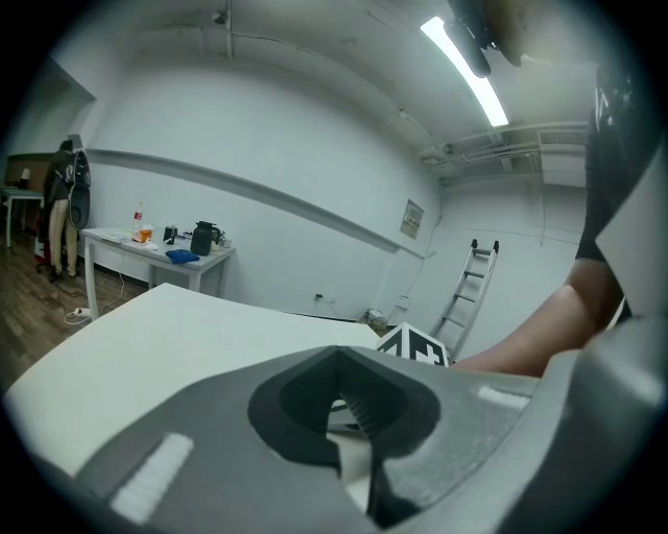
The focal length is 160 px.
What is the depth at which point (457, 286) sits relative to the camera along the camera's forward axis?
194.1 centimetres

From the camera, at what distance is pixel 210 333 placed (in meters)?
0.303

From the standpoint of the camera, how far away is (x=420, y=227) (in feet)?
8.042

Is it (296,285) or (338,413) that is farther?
(296,285)

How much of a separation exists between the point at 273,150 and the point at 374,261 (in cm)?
192.0

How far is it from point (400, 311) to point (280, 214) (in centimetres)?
254.4

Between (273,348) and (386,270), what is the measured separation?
2294 mm

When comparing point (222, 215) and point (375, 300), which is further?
point (375, 300)

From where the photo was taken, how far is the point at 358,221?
1985 millimetres

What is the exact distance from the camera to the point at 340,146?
1.658 metres

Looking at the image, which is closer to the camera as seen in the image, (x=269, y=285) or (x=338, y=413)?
(x=338, y=413)

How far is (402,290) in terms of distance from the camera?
2.645 meters

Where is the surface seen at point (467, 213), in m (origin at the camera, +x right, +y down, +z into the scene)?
(2.197, -0.898, 2.095)

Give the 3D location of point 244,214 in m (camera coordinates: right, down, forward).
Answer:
(-0.977, -0.573, 1.525)

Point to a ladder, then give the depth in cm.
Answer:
[463,287], 193.9 cm

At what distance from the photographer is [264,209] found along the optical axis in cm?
159.1

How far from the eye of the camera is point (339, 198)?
181.9cm

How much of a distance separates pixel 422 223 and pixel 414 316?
1625 millimetres
